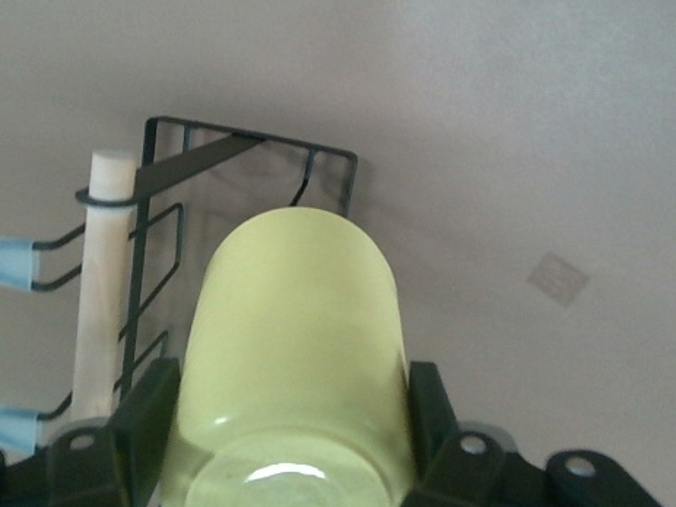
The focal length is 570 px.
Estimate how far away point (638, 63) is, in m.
0.308
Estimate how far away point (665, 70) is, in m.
0.306
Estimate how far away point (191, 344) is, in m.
0.149
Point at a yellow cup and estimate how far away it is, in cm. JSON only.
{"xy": [291, 434], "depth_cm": 11.2}
